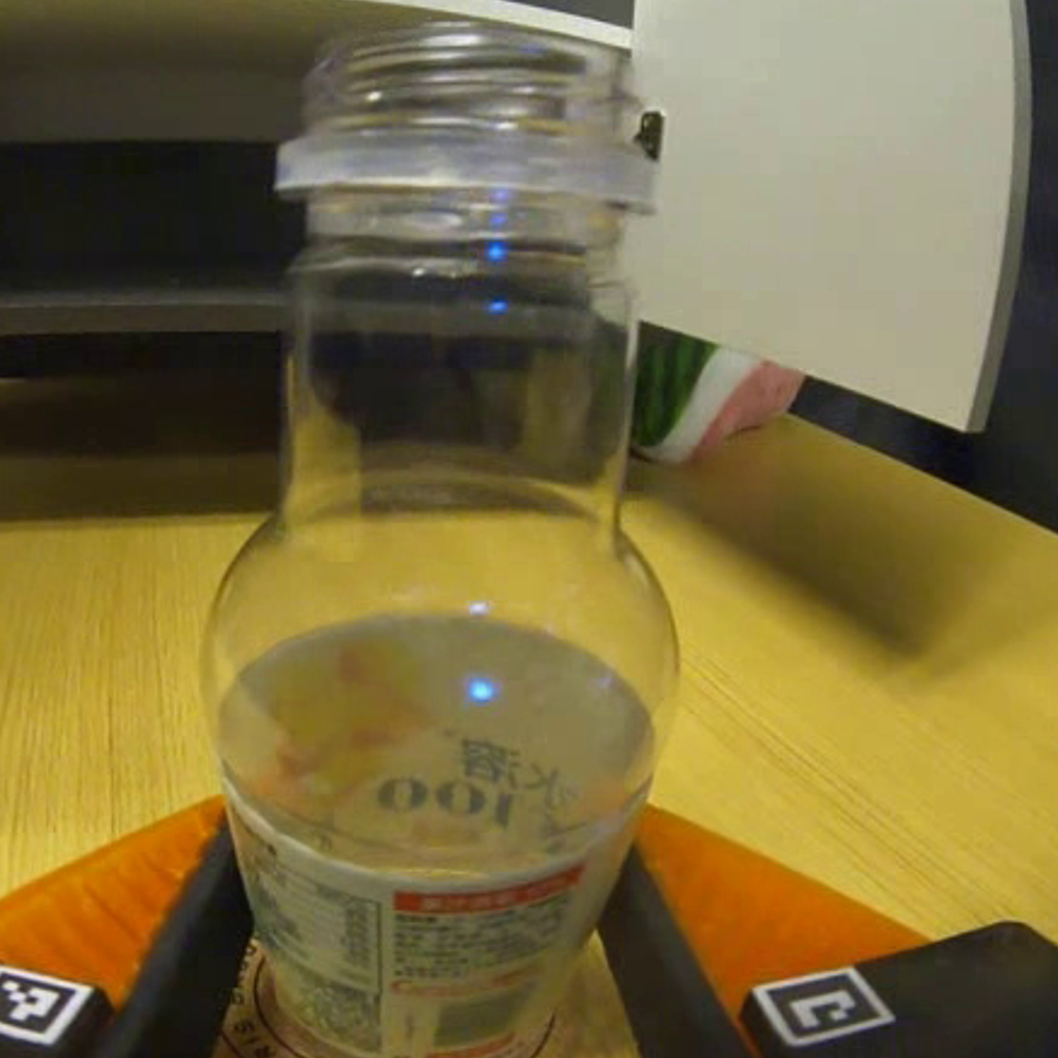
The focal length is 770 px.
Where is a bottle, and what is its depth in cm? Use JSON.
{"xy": [437, 630], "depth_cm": 8.0}
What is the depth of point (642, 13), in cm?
37.0
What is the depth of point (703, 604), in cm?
36.3
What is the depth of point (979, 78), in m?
0.188
